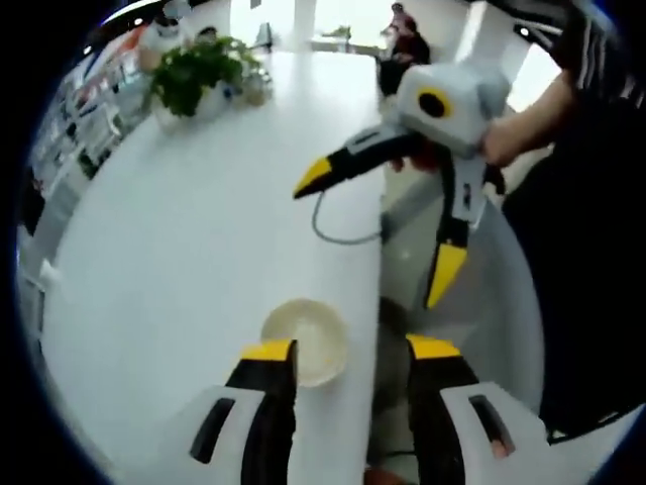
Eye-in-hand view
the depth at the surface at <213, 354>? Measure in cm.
22.5 cm

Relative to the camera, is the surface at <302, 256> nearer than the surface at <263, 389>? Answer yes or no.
no

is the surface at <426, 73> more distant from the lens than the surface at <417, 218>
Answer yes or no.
no

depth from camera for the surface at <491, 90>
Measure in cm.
9.7 cm

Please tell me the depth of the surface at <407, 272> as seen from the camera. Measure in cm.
31.7 cm

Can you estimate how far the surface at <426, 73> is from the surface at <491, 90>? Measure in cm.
5.1 cm

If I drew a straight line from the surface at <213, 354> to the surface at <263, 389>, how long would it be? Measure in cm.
23.7 cm

